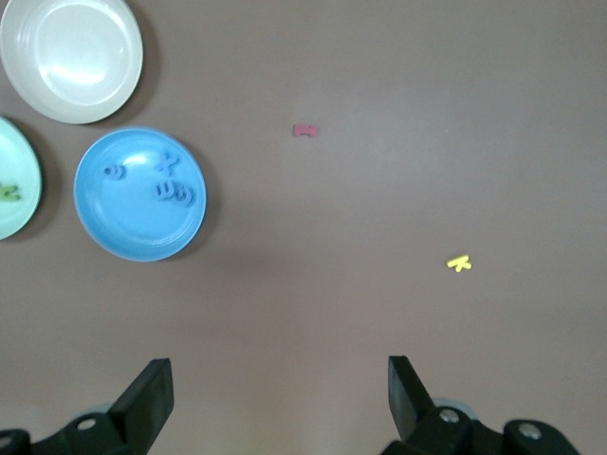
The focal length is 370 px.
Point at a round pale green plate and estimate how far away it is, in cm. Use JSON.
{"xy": [20, 168], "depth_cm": 55.5}
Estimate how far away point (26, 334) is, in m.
0.609
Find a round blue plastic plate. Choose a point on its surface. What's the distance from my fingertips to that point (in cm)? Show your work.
Where the fingertips would meet: at (281, 362), depth ≈ 16.4 cm
Round blue plastic plate: at (139, 190), depth ≈ 56.0 cm
Ahead = object depth − fingertip depth = 56.0 − 16.4 = 39.6 cm
Right of the fingertips ≈ -24.3 cm
Down from the fingertips ≈ -12.0 cm
Distance = √(ahead² + right² + down²) = √(39.6² + (-24.3)² + (-12.0)²) = 48.0 cm
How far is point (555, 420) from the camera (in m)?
0.618
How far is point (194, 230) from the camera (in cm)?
55.1
